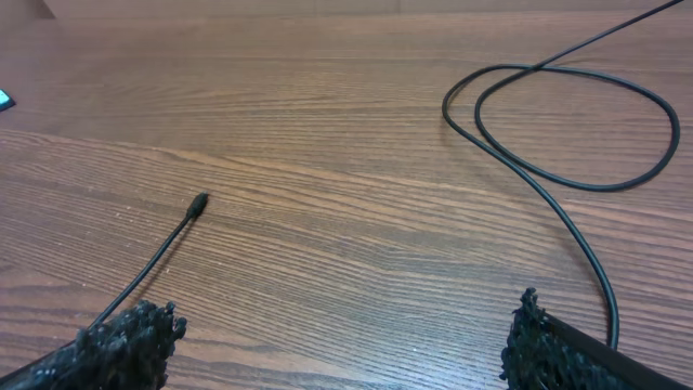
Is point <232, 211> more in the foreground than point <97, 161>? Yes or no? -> yes
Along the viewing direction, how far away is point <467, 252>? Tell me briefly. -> About 25.3 cm from the camera.
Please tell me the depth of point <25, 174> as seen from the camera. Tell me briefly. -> Depth: 39.4 cm.
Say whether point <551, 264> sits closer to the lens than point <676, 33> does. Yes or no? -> yes
